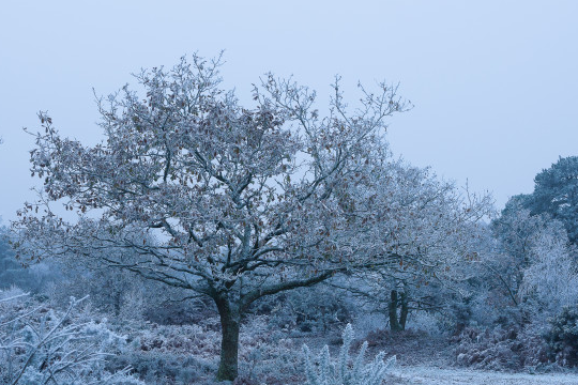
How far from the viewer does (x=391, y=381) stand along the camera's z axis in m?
11.5

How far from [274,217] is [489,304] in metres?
13.9

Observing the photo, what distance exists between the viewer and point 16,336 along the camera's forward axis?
3805 millimetres

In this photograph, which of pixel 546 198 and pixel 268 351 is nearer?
pixel 268 351

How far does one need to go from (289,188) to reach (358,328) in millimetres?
15329

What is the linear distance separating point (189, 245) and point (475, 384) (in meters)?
6.14

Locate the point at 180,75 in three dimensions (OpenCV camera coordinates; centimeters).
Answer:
(-155, -163, 943)

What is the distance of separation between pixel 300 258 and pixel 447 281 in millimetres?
3738

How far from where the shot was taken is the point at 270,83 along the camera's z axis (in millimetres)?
9920

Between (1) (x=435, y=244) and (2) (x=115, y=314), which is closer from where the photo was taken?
(1) (x=435, y=244)

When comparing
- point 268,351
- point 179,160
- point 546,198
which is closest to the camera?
point 179,160

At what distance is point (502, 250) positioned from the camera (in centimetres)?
2282

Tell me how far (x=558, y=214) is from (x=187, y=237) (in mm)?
23130

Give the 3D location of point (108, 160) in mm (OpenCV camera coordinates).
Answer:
(-2459, -425, 8878)

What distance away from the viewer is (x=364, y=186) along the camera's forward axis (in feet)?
33.3

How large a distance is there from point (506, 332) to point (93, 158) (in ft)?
39.9

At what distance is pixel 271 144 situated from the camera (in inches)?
360

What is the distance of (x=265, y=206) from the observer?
9.02 meters

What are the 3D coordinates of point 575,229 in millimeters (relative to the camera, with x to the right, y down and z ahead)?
(11495, 1596, 27951)

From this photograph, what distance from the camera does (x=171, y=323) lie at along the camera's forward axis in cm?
2250

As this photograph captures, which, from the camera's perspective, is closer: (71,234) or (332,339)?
(71,234)

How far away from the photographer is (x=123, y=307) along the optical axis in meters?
19.4

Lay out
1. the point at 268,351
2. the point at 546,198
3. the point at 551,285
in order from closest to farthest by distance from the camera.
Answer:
the point at 268,351 < the point at 551,285 < the point at 546,198
